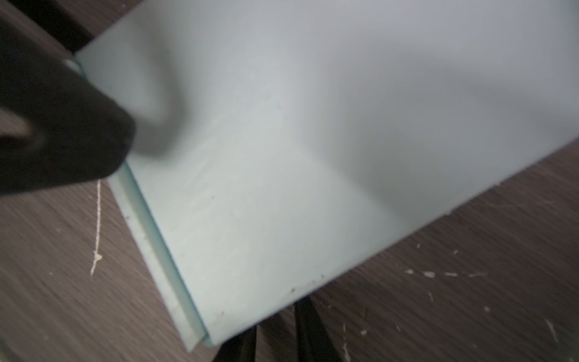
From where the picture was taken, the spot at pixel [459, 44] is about 2.4 inches away.
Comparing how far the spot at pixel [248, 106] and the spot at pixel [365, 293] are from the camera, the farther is the spot at pixel [365, 293].
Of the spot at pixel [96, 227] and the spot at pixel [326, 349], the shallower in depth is the spot at pixel [326, 349].
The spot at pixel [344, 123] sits 2.5 inches from the camera.
